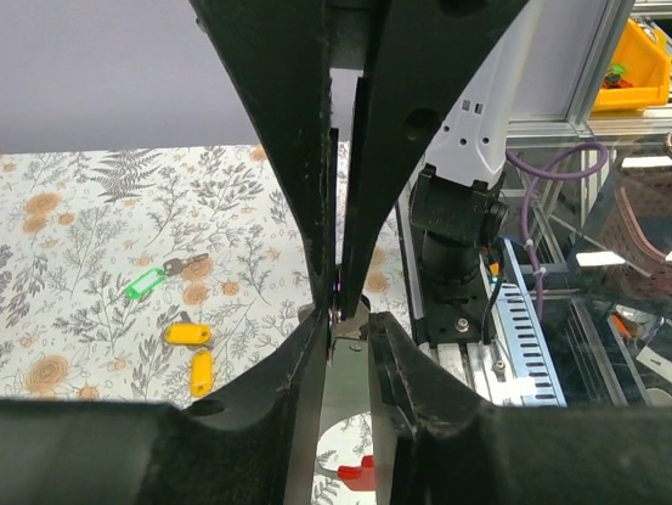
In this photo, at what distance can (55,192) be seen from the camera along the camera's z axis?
2.200 ft

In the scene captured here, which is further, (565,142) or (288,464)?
(565,142)

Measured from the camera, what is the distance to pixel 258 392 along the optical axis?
3.22 inches

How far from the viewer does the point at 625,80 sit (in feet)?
2.604

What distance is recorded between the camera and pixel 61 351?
49.3 centimetres

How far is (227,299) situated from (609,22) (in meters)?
0.618

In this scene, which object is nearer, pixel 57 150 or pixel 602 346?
pixel 602 346

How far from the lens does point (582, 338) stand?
472 millimetres

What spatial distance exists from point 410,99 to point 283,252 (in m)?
0.492

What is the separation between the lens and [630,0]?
0.601m

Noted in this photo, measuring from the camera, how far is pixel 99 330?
0.508m

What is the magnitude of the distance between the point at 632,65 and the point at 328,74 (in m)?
0.904

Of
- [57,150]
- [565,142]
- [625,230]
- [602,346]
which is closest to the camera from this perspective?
[602,346]

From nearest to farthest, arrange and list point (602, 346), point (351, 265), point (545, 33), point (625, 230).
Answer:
point (351, 265), point (602, 346), point (625, 230), point (545, 33)

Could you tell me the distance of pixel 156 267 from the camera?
1.857 feet

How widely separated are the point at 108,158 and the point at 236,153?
19.2 centimetres

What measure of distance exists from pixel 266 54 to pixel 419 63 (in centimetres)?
2.5

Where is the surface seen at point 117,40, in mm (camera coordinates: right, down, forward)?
(-300, -291, 663)

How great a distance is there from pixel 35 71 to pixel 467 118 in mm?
643

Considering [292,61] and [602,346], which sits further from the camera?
[602,346]

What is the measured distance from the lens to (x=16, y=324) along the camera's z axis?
0.519 metres

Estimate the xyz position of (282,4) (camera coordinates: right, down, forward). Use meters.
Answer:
(-0.008, -0.036, 0.069)

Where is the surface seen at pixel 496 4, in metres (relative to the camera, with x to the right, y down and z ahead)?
(0.023, -0.035, 0.066)
